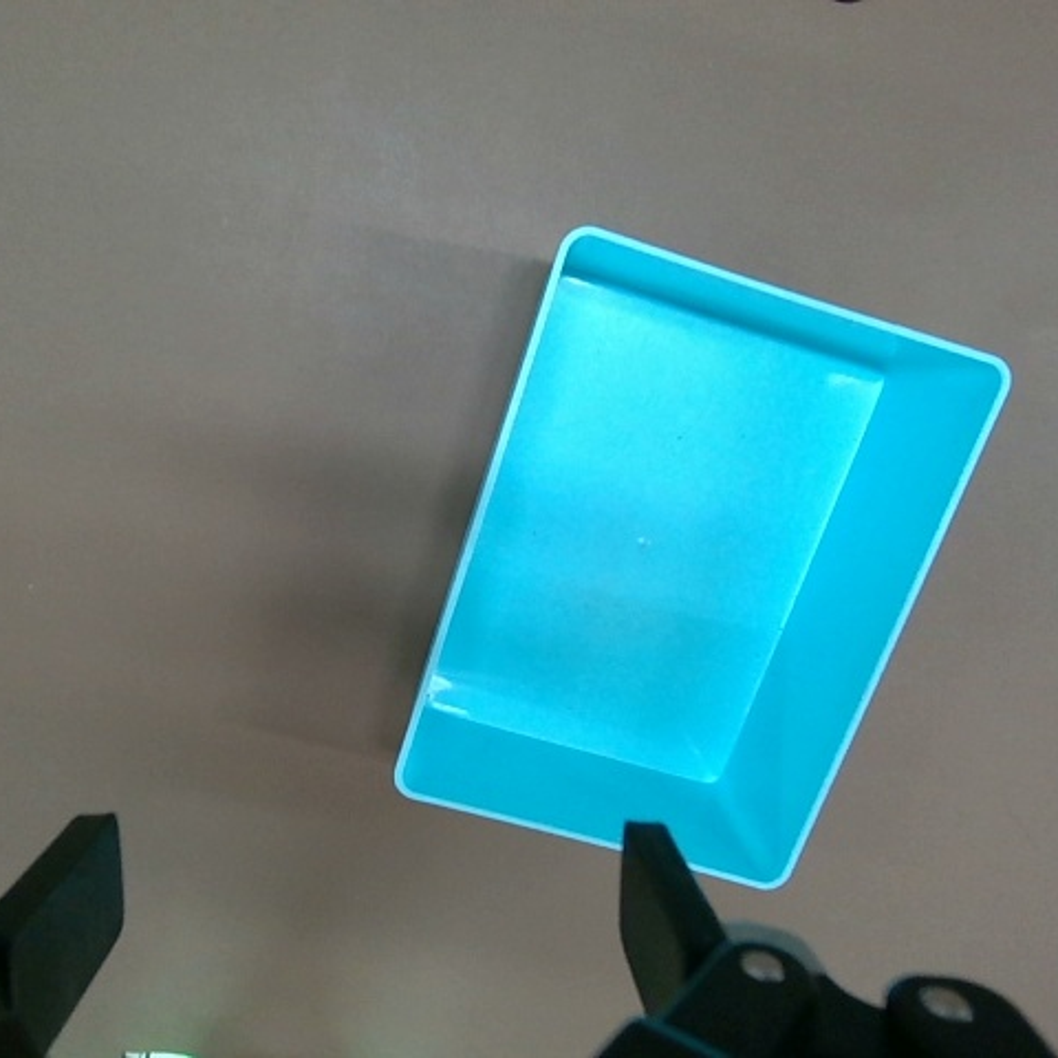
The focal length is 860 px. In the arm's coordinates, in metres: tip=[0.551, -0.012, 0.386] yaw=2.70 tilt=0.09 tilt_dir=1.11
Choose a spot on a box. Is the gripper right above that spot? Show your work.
Box: pixel (904, 596)
Spot straight below the gripper: (413, 500)
Offset right in the image ≈ 0.270 m
Offset up in the image ≈ -0.039 m
Image right, in the arm's axes = (cos(yaw), sin(yaw)) = (cos(2.70), sin(2.70)) = (-0.904, 0.427)
Image up, in the arm's axes = (-sin(yaw), cos(yaw)) = (-0.427, -0.904)
Move = offset right · image right + offset up · image up = 0.270 · (-0.904, 0.427) + (-0.039) · (-0.427, -0.904) = (-0.227, 0.151) m
Goal = tip + move = (0.551, -0.012) + (-0.227, 0.151) = (0.324, 0.139) m
Length of the move = √((-0.227)² + 0.151²) = 0.273 m
Lined up (within 0.02 m)? 0.273 ≥ 0.02, so no
